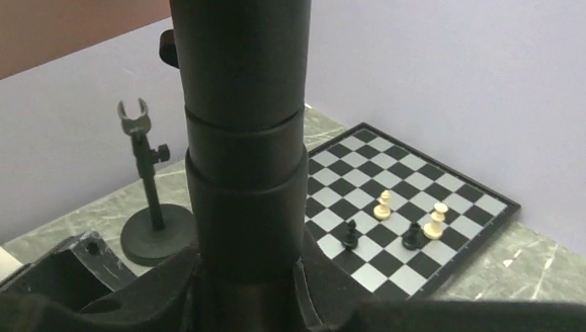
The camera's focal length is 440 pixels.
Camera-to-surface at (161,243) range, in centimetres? about 61.1 cm
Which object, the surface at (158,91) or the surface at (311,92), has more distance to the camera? the surface at (311,92)
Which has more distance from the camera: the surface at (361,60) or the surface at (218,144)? the surface at (361,60)
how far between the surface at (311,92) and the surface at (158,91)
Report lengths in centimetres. about 34.5 cm
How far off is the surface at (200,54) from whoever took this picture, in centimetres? about 6.7 cm
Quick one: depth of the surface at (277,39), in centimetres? about 6.6 cm
